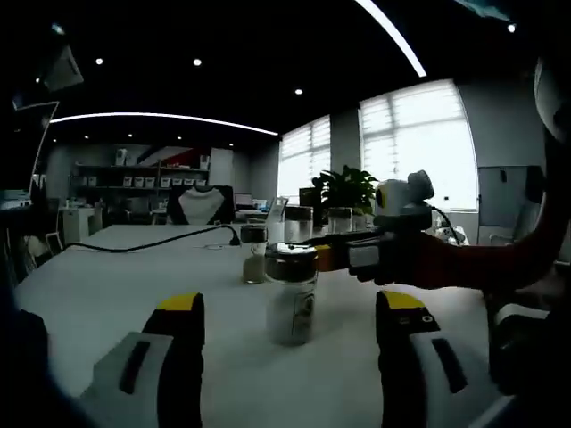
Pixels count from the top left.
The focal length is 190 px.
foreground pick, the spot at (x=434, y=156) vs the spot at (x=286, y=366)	the spot at (x=286, y=366)
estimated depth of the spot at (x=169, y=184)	4.04 m
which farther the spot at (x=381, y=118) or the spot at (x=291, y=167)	the spot at (x=291, y=167)
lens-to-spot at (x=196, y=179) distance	4.58 m
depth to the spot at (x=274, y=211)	2.67 m
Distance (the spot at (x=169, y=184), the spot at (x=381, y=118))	4.87 m
